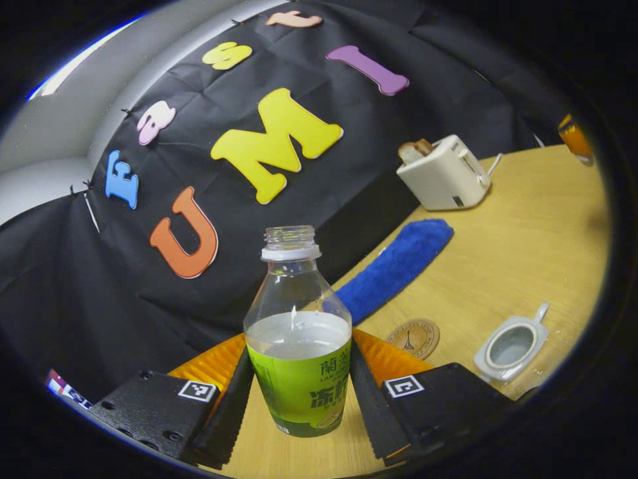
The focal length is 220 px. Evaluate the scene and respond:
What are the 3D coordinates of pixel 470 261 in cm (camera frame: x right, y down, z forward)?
(25.6, 4.0, 28.5)

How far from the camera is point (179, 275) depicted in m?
0.594

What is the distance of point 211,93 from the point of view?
487 millimetres

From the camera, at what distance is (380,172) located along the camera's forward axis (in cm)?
53.3

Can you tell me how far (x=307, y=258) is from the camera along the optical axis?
4.04 inches

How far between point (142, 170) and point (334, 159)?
72.3 cm

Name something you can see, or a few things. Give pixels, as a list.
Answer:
- water bottle (298, 332)
- open teapot (510, 344)

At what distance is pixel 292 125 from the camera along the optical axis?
1.666 feet

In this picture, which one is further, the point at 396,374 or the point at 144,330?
the point at 144,330

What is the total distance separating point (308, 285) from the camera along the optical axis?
0.102 metres

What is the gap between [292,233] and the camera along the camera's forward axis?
0.103 metres

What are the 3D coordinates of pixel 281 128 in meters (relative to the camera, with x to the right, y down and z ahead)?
(-0.097, -0.356, 0.510)

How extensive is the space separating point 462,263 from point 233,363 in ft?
1.181

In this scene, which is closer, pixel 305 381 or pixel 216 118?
pixel 305 381

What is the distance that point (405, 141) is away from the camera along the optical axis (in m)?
0.520

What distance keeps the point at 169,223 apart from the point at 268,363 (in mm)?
710

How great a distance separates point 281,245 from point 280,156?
506 mm

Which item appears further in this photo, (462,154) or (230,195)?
(230,195)
